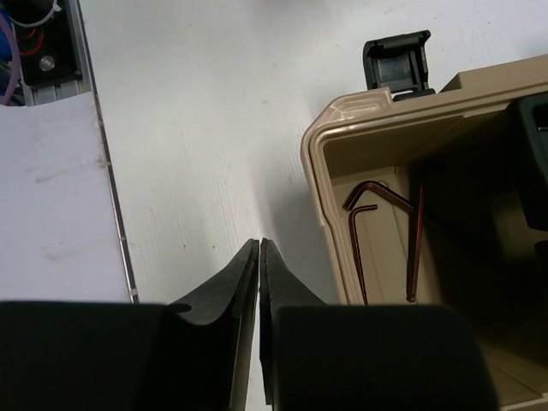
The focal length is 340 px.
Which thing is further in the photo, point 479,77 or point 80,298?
point 80,298

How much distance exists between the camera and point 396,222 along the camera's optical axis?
1.287 feet

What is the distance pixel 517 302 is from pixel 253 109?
1.252 ft

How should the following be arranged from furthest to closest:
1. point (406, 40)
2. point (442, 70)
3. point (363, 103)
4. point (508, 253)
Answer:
point (442, 70), point (508, 253), point (406, 40), point (363, 103)

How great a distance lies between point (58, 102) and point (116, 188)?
0.448 ft

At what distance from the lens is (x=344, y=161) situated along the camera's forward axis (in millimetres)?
316

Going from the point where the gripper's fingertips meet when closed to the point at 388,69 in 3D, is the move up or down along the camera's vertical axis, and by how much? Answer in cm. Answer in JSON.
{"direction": "up", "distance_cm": 13.4}

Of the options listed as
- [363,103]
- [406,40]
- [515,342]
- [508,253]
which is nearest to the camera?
[363,103]

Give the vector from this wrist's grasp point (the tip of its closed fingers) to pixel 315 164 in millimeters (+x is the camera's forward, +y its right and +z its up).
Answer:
(77, 34, 47)

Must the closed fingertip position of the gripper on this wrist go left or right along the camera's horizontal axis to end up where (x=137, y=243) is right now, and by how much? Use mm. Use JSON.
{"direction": "left", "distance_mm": 158}

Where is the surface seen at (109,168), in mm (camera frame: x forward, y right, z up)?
(410, -203, 52)

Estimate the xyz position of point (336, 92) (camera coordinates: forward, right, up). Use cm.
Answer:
(41.3, 7.7, 14.6)

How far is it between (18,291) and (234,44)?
0.400 metres

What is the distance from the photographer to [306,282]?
39.2 centimetres

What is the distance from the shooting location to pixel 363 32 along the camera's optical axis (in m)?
0.419

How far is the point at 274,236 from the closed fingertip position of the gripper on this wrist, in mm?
249

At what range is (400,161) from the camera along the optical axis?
36.9cm

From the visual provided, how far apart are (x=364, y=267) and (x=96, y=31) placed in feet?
1.480

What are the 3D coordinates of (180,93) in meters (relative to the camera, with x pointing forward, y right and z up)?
(0.418, -0.118, 0.146)

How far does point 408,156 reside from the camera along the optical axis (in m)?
0.345

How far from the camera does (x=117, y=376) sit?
3.0cm

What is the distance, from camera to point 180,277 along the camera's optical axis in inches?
15.58

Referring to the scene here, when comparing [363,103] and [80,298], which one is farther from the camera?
[80,298]

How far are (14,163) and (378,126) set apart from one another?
435 millimetres

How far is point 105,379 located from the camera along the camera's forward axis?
30 millimetres

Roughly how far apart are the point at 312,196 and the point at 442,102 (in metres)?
0.111

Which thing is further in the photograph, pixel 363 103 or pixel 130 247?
pixel 130 247
